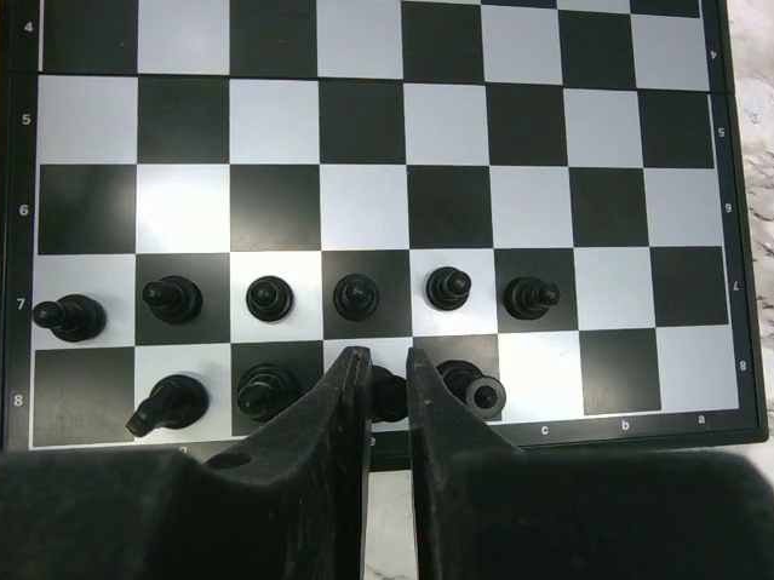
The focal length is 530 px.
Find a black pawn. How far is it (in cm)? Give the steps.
Pixel: (70, 315)
Edges: (64, 297), (75, 342)
Size in pixels = √((75 - 64)² + (342 - 297)²) = 46 px
Real size ≈ 1.5 cm
Distance from the camera = focal length × real size / size in pixels = 530 × 1.5 / 46 = 17.3 cm
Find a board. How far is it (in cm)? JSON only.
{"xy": [309, 142], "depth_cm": 19.0}
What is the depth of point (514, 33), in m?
0.20
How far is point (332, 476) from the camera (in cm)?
7.7
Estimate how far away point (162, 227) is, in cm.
18.1
